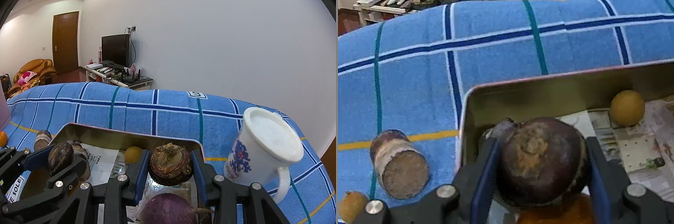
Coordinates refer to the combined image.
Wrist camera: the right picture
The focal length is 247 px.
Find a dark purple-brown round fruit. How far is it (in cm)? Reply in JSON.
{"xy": [543, 162], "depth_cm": 9.6}
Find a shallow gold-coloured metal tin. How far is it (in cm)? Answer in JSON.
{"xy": [587, 77], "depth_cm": 16.8}
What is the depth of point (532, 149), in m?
0.10
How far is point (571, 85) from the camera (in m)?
0.17
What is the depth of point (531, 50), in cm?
21.1
